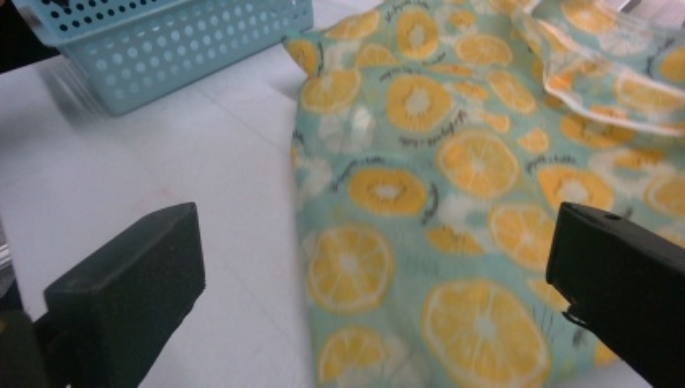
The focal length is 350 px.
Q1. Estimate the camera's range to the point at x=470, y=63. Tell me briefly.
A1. About 312 mm from the camera.

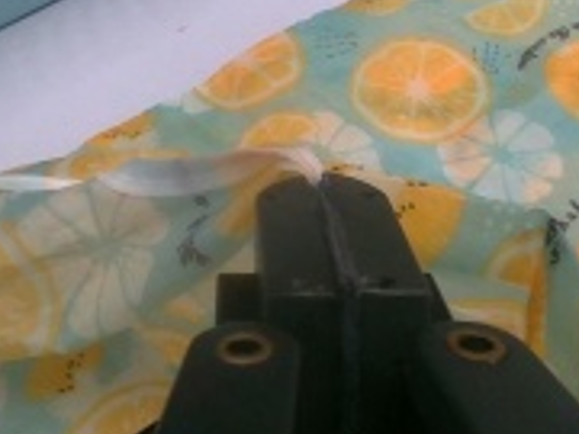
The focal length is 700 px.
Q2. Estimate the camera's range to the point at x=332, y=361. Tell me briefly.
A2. About 82 mm from the camera.

